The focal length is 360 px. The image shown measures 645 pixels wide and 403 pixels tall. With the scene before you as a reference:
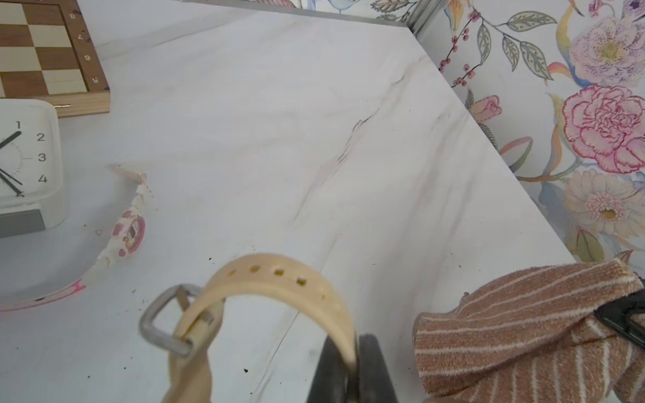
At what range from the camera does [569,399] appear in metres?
0.201

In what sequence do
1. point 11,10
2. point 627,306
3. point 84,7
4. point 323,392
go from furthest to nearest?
point 84,7 > point 11,10 > point 627,306 > point 323,392

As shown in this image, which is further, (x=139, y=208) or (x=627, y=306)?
(x=139, y=208)

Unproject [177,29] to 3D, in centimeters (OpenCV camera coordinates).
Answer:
(-17.4, -19.7, 43.6)

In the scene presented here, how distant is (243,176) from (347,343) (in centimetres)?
31.1

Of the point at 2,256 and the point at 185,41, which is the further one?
the point at 185,41

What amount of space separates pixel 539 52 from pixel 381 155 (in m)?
0.393

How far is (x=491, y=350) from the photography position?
23.4cm

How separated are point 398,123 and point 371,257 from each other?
0.230 metres

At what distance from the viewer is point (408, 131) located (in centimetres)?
54.1

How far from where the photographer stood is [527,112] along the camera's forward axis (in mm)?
639

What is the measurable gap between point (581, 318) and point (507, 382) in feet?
0.196

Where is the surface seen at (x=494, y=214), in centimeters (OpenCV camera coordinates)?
(26.8, 1.8, 53.1)

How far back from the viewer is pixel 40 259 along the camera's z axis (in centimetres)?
28.0

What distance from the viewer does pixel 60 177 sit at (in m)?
0.278

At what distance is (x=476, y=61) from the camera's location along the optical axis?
27.49 inches

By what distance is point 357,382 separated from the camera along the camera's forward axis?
0.262 feet

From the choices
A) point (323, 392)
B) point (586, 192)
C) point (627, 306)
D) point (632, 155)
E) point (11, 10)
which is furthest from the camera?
point (586, 192)

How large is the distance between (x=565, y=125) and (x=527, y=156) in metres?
0.088

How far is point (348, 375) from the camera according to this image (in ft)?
0.273

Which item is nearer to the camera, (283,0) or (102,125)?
(102,125)

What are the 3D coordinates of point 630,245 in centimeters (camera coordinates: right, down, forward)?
(52.0, 7.0, 55.7)

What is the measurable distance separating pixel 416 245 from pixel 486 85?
0.442 m
